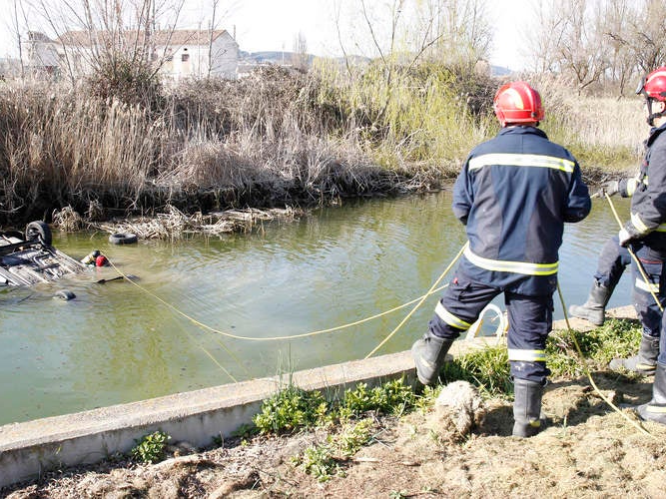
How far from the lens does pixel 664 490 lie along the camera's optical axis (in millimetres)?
3081

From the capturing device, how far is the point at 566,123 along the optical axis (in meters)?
21.7

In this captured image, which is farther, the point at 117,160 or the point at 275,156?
the point at 275,156

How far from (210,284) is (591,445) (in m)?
5.37

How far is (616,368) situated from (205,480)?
3.35 m

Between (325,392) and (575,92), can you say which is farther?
(575,92)

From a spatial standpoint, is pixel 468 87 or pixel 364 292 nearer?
pixel 364 292

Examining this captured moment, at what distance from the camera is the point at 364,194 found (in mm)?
14975

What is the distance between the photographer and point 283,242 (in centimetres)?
1042

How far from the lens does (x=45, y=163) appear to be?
10.7m

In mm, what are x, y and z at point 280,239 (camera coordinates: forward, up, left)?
(10618, 185, 938)

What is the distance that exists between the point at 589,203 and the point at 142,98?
12489mm

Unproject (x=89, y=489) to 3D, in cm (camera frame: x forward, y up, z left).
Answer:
(304, -123, 125)

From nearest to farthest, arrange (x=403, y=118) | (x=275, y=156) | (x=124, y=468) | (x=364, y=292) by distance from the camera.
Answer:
1. (x=124, y=468)
2. (x=364, y=292)
3. (x=275, y=156)
4. (x=403, y=118)

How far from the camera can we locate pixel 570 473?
3166 millimetres

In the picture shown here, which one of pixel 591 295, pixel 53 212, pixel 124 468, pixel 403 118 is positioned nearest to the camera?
pixel 124 468

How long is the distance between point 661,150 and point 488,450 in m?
2.34

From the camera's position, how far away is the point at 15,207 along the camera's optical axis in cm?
1065

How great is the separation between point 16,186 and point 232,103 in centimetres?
651

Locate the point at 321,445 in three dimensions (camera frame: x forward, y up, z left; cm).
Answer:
(349, -114, 7)

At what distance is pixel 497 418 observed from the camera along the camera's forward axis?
399 cm

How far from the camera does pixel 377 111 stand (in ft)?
60.4

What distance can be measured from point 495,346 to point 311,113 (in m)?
13.1
